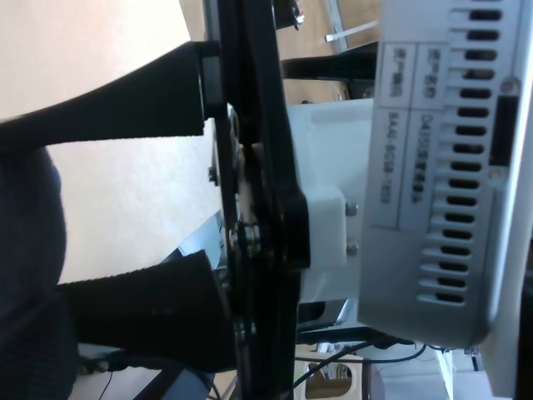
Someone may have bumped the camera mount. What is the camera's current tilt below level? 21 deg
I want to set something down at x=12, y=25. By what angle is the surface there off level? 0 deg
